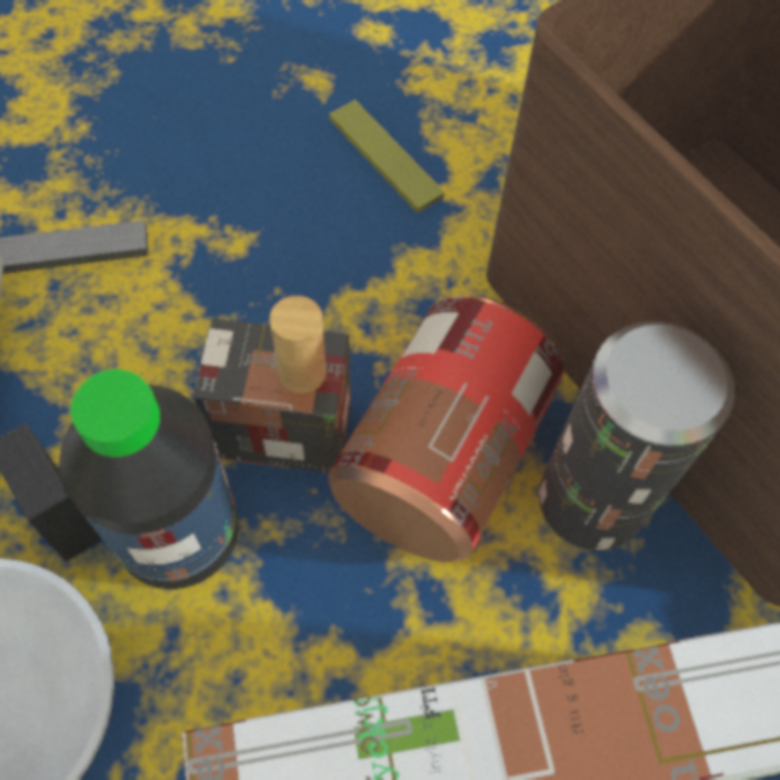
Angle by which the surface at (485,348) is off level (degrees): 3°
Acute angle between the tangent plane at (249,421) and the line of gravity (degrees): 0°
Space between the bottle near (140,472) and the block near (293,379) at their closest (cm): 1 centimetre
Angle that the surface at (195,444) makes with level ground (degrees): 57°
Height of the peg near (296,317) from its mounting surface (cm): 5 centimetres
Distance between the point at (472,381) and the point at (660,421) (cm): 10 centimetres
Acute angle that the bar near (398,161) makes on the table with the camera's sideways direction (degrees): 53°
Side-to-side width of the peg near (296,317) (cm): 2 centimetres
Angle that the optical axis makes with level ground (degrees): 62°
